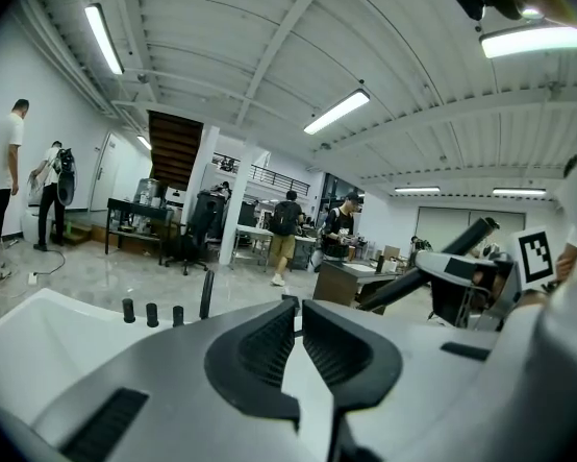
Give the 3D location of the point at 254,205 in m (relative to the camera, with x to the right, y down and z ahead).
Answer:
(-0.801, -0.586, 3.647)

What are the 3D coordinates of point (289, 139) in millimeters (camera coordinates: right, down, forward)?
(-2, -2088, 3257)

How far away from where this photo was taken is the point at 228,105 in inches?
91.15

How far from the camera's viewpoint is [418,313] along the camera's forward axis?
2.098 metres

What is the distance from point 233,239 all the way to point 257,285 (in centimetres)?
108.3

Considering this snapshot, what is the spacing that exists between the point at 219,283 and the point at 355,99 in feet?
9.806

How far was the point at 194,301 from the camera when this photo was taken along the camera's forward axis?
1.569m

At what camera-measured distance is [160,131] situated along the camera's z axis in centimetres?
271.7

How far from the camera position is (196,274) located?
2220 millimetres

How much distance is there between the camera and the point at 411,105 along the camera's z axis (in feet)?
4.507

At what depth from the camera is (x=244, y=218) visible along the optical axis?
3.528 m

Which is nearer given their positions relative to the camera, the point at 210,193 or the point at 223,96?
the point at 223,96

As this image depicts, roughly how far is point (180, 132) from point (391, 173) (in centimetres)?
533.2

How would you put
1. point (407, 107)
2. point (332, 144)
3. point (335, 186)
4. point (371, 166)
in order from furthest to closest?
point (335, 186) > point (371, 166) > point (332, 144) > point (407, 107)

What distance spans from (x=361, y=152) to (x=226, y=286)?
3.678 meters

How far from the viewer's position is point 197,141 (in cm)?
311.2

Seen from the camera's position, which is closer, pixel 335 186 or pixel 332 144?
pixel 332 144

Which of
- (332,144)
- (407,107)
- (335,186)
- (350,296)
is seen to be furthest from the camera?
(335,186)

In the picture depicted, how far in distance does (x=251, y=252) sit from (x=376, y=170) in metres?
3.749

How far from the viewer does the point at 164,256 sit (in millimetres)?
2460

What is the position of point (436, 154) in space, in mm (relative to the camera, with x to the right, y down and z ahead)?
(2822, -1425, 2097)

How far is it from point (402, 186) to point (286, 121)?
358.9 cm

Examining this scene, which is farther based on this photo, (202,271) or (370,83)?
(202,271)
